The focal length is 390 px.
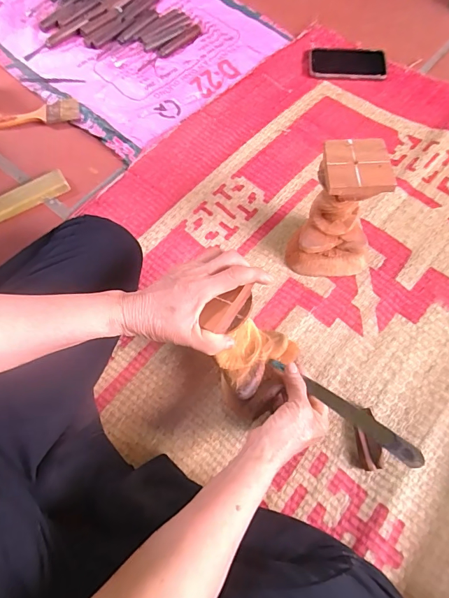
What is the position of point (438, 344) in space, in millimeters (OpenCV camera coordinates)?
(297, 63, 543)

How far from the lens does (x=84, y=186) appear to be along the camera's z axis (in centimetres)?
68.9

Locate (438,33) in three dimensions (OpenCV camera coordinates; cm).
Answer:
(42.2, -52.5, 77.4)

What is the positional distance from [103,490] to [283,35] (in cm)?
87.3

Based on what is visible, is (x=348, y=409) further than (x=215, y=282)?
Yes

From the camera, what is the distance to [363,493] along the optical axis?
0.475 meters

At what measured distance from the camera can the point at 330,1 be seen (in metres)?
0.842

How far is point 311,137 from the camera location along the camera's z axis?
2.278ft

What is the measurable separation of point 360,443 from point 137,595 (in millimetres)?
321

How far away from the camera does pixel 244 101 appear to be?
0.733 meters

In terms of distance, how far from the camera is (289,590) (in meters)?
0.333

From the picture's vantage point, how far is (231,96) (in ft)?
2.419

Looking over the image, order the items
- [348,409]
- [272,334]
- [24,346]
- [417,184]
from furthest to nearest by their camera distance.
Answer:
[417,184]
[272,334]
[348,409]
[24,346]

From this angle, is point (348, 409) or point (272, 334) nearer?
point (348, 409)

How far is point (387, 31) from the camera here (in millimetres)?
788

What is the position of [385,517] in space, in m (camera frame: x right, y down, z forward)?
(0.188, 0.255, 0.457)

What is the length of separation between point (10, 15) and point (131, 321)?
35.57 inches

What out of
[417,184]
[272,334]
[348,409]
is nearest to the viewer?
[348,409]

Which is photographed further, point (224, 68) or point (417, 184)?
point (224, 68)

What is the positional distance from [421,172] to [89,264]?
1.812ft

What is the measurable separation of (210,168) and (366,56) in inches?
15.63

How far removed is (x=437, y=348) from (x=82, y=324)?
46.3 cm

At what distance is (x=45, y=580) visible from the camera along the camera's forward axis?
1.062 feet
